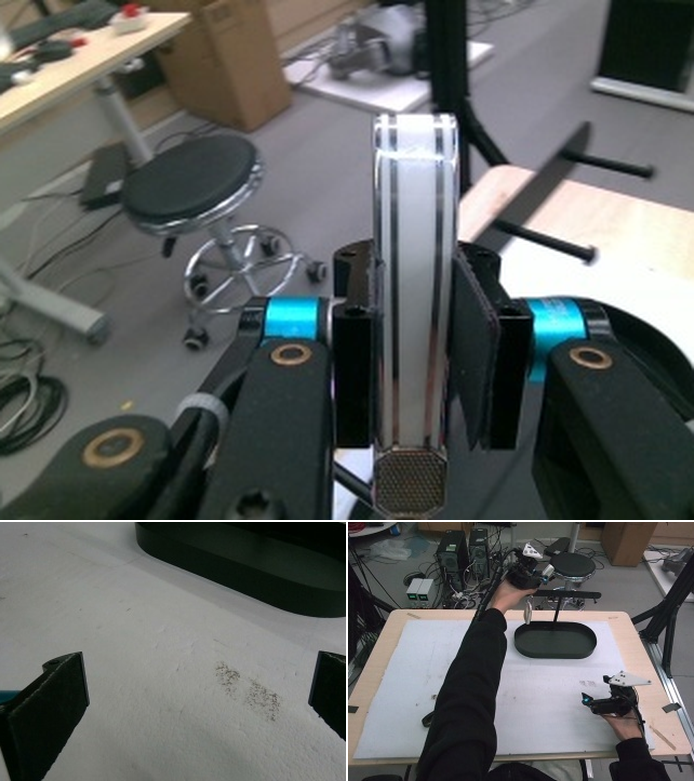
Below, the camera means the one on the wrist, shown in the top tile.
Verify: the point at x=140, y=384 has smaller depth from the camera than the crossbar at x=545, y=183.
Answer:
no
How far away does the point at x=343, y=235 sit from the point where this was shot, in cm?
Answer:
149 cm
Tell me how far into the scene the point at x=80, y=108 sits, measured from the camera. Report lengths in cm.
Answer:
159 cm
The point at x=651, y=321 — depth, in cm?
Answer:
37 cm
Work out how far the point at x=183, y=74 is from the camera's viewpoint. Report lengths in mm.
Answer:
2132 mm
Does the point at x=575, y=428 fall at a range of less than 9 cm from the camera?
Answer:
yes
